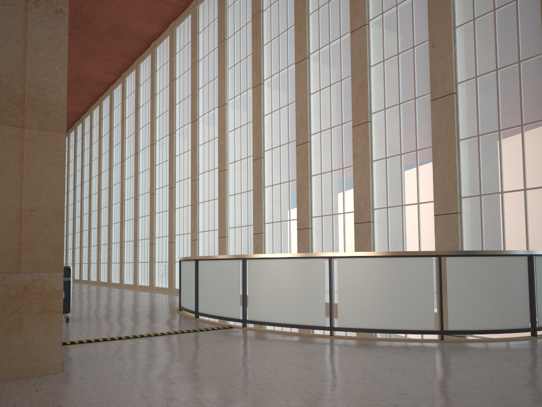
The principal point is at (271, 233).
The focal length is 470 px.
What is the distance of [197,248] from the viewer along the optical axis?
2686 centimetres

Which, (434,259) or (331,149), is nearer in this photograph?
(434,259)

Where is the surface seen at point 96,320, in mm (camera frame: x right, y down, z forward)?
(-4906, 2419, 13176)

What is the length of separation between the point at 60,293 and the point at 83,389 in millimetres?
1647

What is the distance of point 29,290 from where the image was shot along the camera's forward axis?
6628 millimetres

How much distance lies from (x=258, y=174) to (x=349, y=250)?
6.81 m

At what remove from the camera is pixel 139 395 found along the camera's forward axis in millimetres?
5586

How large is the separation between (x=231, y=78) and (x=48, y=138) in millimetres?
18859

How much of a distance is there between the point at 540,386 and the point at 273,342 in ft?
15.7

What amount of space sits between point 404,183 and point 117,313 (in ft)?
33.3

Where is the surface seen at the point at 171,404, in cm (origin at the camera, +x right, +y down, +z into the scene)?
(-111, 189, 522)

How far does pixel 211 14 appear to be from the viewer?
87.0ft

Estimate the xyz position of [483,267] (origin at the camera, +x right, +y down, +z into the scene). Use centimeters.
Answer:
(421, 66, 928)

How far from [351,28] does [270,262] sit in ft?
35.2

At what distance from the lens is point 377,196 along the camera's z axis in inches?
633

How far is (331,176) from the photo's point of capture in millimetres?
18016

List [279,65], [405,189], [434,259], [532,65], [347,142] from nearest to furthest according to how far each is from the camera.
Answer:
[532,65], [434,259], [405,189], [347,142], [279,65]

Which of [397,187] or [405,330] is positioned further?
[397,187]

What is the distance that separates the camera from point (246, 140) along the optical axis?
75.6 feet

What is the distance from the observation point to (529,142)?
11986 mm

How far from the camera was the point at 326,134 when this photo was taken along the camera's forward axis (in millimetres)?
18313

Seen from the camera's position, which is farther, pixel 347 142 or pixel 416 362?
pixel 347 142

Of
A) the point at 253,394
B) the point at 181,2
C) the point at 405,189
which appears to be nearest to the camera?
the point at 253,394
